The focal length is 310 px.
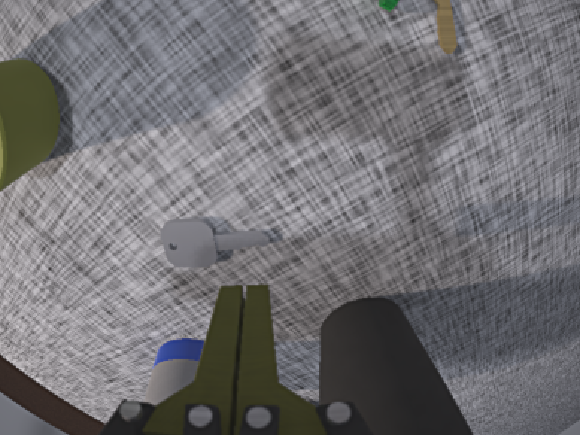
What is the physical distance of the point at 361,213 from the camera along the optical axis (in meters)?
0.127

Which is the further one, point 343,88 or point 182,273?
point 182,273

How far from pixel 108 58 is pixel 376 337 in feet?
0.514

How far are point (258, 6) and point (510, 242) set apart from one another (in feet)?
0.546

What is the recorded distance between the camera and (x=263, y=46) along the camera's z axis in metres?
0.092

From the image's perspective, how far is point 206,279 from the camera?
0.140 metres

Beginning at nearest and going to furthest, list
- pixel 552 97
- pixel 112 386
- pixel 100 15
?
pixel 100 15 → pixel 552 97 → pixel 112 386

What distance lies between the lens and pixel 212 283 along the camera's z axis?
0.141m

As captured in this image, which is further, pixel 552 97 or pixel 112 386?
pixel 112 386

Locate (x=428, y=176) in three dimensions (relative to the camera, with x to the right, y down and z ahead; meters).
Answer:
(0.058, -0.018, 0.120)

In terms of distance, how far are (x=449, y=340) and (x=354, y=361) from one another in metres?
0.108

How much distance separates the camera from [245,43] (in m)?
0.091

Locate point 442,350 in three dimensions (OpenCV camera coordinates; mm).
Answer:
(111, 94, 188)

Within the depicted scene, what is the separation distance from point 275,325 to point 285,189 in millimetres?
80

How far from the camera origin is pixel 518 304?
0.564 feet

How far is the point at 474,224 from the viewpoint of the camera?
0.134m

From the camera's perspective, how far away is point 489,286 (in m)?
0.158
